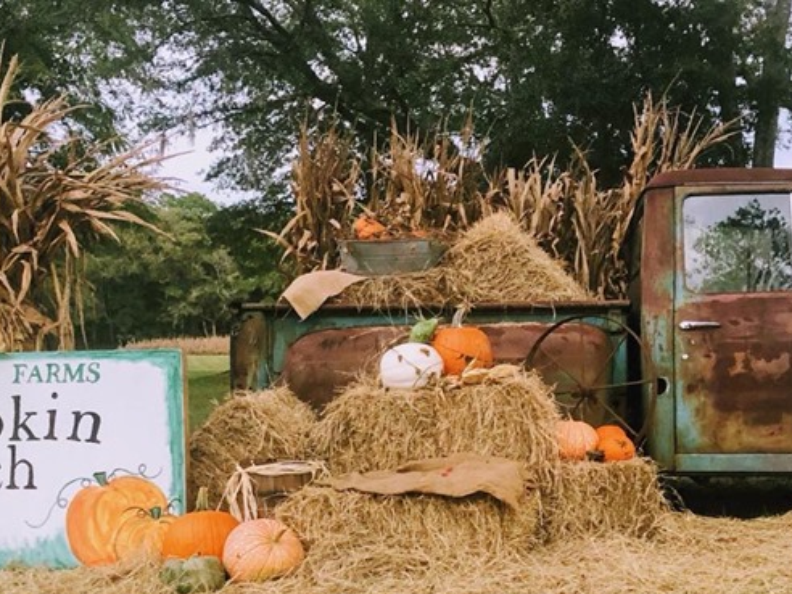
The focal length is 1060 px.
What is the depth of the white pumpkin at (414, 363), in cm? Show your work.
Edge pixels: (377, 365), (443, 366)
Real size ≈ 30.1 cm
Size in the image = √((443 - 377)² + (366 - 365)²) = 66 px
Distance from the camera = focal length · real size / size in the image = 1060 · 30.1 / 66 = 483.4 cm
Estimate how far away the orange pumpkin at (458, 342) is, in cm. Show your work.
Edge pixels: (460, 308), (482, 368)
Real size ≈ 30.6 cm
Size in the image = √((482 - 460)² + (368 - 308)²) = 64 px
Distance from the camera = focal length · real size / size in the image = 1060 · 30.6 / 64 = 506.8 cm
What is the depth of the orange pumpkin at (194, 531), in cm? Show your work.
Edge pixels: (162, 531), (232, 531)
Real size ≈ 28.8 cm
Size in the image = 232 - 162 = 70 px
Distance from the camera = focal length · real size / size in the image = 1060 · 28.8 / 70 = 436.1 cm
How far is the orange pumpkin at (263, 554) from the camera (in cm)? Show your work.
Edge pixels: (222, 551), (306, 551)
Real size ≈ 33.3 cm
Size in the image = 306 - 222 = 84 px
Distance from the camera = focal length · real size / size in the image = 1060 · 33.3 / 84 = 420.2 cm
